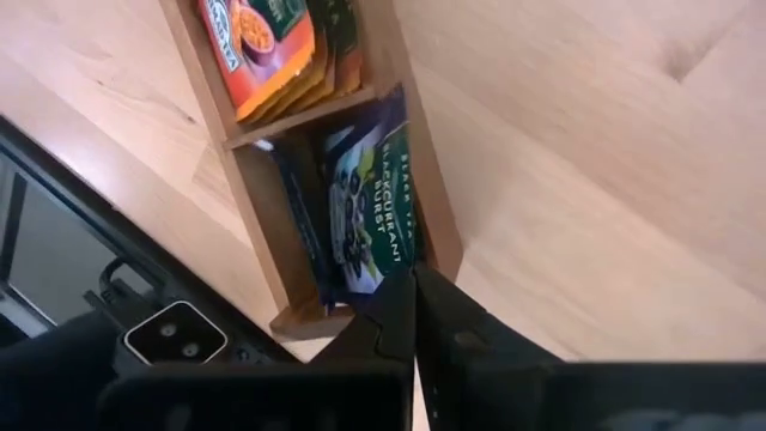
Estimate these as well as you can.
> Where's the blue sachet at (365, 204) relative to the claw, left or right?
left
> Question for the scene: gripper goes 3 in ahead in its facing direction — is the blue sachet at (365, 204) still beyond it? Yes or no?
no
